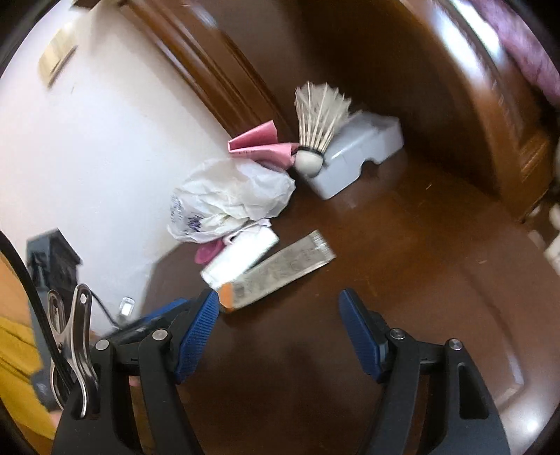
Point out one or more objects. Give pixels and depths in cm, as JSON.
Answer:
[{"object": "shuttlecock", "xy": [319, 123], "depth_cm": 17.9}, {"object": "grey plastic box", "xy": [357, 151], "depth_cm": 18.7}]

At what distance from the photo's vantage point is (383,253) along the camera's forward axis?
132mm

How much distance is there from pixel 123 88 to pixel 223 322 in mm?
334

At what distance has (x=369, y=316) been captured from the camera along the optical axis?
0.267 feet

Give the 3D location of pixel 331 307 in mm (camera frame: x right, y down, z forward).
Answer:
(32, 45, 128)

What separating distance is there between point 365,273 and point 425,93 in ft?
0.515

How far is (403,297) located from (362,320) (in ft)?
0.145

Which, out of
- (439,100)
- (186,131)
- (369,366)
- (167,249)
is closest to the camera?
(369,366)

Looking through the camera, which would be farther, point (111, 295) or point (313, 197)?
point (111, 295)

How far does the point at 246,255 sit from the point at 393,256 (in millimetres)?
123

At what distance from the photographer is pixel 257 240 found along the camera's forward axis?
19.6 cm

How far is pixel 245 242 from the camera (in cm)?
19.8

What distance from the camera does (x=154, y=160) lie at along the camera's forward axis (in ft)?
0.910

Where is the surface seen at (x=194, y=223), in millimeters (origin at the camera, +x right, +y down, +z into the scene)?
(-95, -13, 228)

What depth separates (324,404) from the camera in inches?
3.47

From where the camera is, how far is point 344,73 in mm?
208

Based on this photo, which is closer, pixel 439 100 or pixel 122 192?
pixel 439 100

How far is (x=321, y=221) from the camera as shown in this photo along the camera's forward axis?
189 mm
